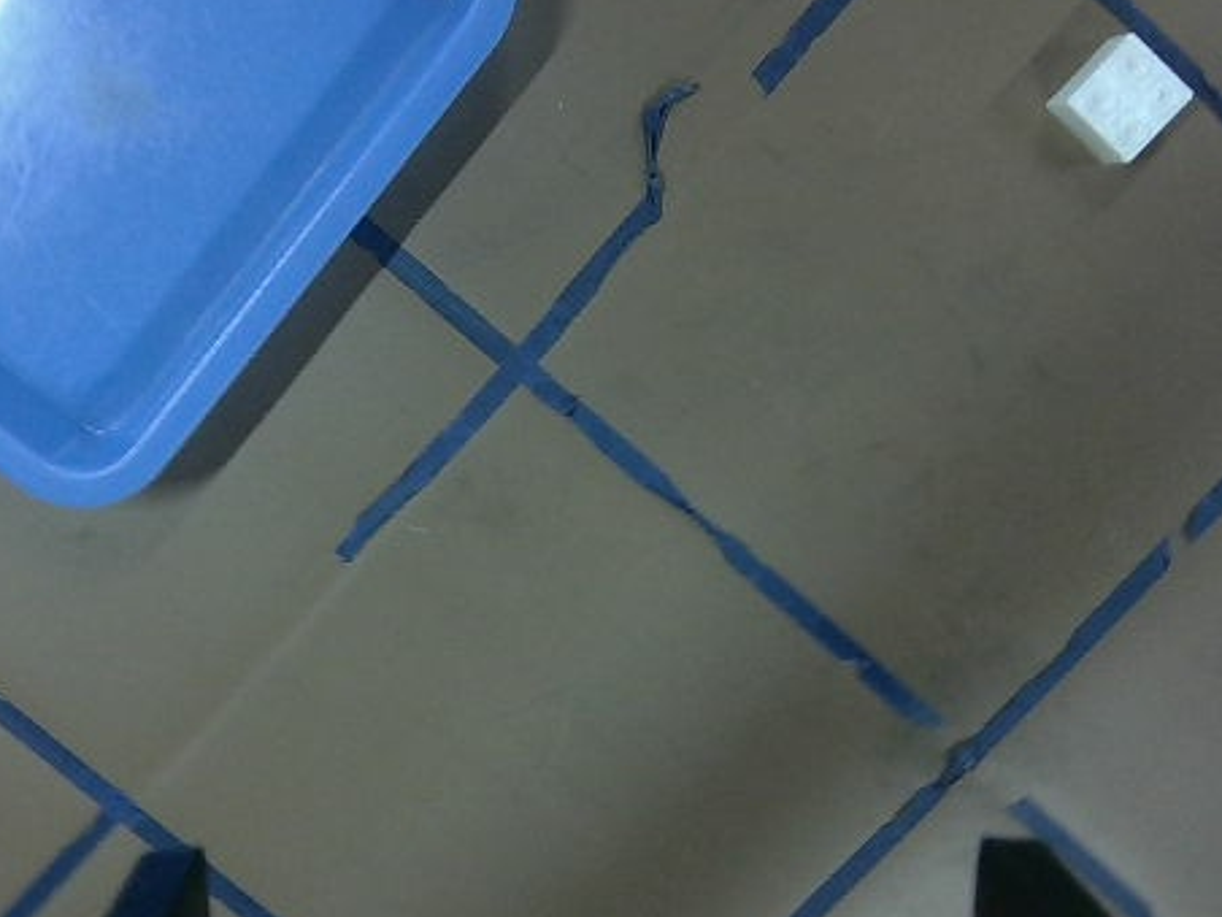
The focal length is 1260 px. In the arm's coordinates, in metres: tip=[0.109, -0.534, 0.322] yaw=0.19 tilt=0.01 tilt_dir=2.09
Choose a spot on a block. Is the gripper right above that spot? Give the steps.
Block: pixel (1126, 96)
Going straight down, the gripper lands at: (528, 483)
Offset right in the image ≈ 0.209 m
Offset up in the image ≈ 0.135 m
Image right, in the arm's axes = (cos(yaw), sin(yaw)) = (cos(0.19), sin(0.19)) = (0.982, 0.189)
Image up, in the arm's axes = (-sin(yaw), cos(yaw)) = (-0.189, 0.982)
Move = offset right × image right + offset up × image up = 0.209 × (0.982, 0.189) + 0.135 × (-0.189, 0.982) = (0.180, 0.172) m
New position = tip + move = (0.109, -0.534) + (0.180, 0.172) = (0.289, -0.362) m
Length of the move = √(0.180² + 0.172²) = 0.249 m
Lined up (within 0.02 m)? 0.249 ≥ 0.02, so no
